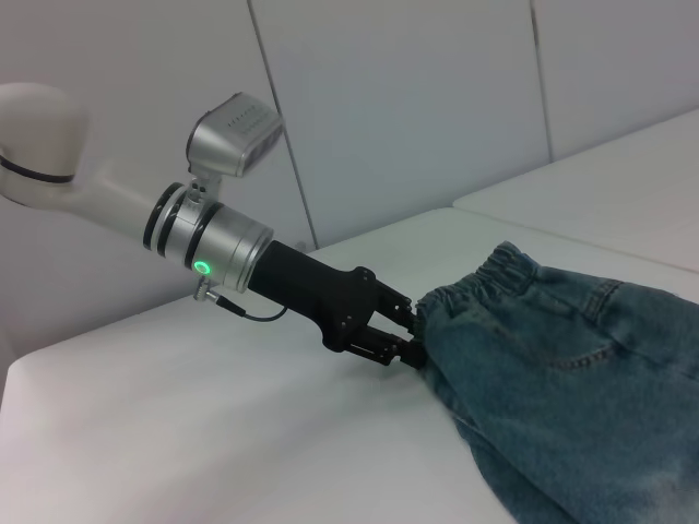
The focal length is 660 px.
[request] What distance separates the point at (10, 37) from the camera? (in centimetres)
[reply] 69
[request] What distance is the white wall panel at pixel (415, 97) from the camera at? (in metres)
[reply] 0.88
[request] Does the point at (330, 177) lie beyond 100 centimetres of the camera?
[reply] No.
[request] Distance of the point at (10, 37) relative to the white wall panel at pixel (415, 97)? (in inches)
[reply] 19
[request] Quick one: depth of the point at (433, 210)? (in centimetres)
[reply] 92
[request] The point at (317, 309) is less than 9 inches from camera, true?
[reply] No.
